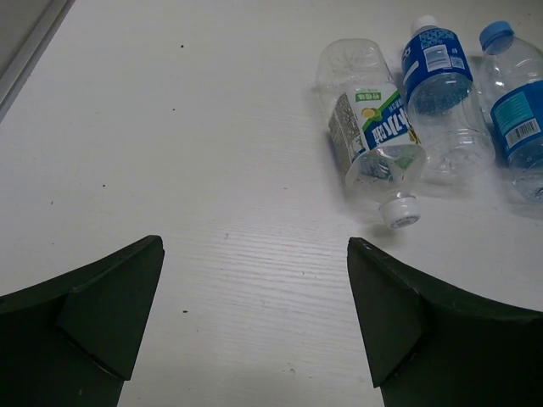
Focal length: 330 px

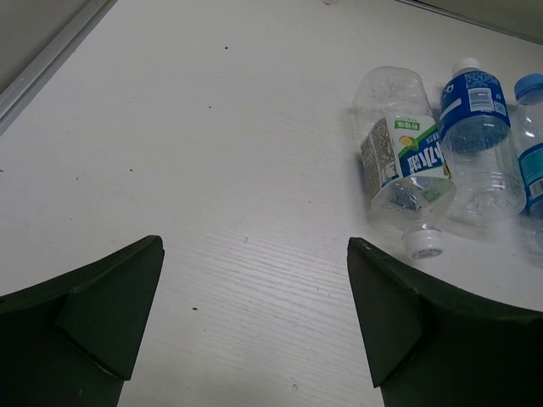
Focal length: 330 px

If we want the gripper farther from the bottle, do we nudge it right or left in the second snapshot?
left
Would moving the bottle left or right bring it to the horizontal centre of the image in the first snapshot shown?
left
